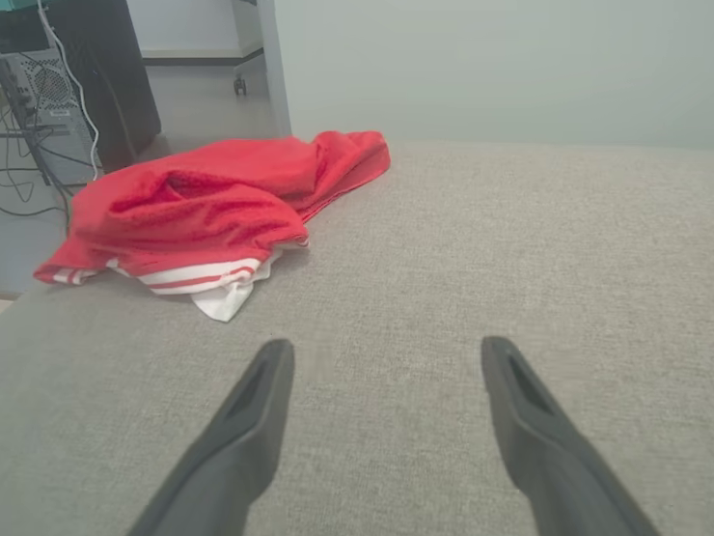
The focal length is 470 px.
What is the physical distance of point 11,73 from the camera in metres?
1.245

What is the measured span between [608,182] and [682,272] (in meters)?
0.129

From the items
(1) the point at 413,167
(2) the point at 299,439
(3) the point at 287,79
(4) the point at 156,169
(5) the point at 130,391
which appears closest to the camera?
(2) the point at 299,439

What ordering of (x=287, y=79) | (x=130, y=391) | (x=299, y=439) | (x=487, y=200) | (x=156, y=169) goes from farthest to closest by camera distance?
(x=287, y=79) → (x=487, y=200) → (x=156, y=169) → (x=130, y=391) → (x=299, y=439)

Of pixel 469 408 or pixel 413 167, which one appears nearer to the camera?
pixel 469 408

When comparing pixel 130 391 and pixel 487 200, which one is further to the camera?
pixel 487 200

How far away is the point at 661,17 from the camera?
626 millimetres

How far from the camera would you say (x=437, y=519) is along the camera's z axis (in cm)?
18.0

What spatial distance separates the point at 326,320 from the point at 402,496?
105 mm

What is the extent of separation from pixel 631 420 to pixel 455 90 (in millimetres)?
657

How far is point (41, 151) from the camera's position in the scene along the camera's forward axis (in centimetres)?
137.7

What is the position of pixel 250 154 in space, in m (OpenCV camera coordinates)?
(-0.081, -0.086, 0.377)

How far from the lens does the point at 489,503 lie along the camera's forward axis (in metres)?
0.182

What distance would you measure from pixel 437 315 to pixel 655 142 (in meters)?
0.661

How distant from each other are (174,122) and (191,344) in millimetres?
1951

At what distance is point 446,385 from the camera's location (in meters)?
0.222

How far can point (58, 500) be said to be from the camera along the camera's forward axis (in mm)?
210

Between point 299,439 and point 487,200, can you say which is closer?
point 299,439

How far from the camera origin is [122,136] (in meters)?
1.493

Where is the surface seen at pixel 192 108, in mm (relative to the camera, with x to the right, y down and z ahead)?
(-695, -670, 2107)

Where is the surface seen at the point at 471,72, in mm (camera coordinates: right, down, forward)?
(174, -297, 734)

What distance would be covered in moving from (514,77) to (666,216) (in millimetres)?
477

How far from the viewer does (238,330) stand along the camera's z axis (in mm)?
267
